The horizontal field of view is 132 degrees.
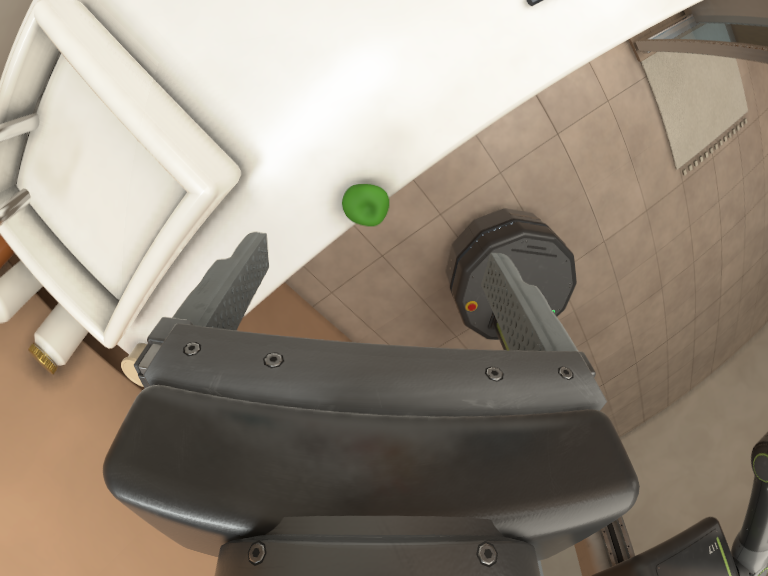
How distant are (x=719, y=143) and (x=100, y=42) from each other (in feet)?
7.608

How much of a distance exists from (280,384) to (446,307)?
154.4 centimetres

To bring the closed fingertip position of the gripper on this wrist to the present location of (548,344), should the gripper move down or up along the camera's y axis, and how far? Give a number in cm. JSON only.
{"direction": "down", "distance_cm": 3.4}

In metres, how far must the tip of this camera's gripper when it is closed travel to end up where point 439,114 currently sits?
0.251

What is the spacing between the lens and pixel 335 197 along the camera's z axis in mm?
384

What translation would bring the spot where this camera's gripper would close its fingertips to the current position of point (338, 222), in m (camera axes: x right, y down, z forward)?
(-0.053, -0.066, 0.239)

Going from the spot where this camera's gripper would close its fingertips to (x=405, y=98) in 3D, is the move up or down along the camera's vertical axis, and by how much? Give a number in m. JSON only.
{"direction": "up", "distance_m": 0.191}

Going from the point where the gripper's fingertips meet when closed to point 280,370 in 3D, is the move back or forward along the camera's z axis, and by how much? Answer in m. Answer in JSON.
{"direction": "back", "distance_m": 0.096}

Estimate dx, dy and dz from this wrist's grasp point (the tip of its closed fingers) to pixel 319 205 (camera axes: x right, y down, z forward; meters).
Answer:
(-0.075, -0.085, 0.226)

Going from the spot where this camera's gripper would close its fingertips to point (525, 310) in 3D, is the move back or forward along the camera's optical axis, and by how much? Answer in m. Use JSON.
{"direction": "back", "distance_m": 0.043}

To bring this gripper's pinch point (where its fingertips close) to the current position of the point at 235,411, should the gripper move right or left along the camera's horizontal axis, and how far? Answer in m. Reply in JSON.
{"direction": "left", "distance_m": 0.026}

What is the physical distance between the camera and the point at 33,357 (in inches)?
15.22

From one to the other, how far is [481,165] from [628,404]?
247.1cm

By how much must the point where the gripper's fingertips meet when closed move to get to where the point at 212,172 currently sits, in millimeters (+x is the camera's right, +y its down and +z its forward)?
(-172, -104, 133)

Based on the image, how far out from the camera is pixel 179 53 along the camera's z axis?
27.0cm

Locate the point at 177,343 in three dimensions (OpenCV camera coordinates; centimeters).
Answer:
(-5.0, 1.3, 6.9)

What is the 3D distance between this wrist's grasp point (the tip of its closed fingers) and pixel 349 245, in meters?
1.242

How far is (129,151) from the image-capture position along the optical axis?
31.3 centimetres

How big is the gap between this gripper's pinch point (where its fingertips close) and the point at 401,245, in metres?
1.240

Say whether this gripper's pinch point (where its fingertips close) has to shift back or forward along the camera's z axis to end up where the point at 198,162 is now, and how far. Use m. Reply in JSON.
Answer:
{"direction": "forward", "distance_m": 0.120}
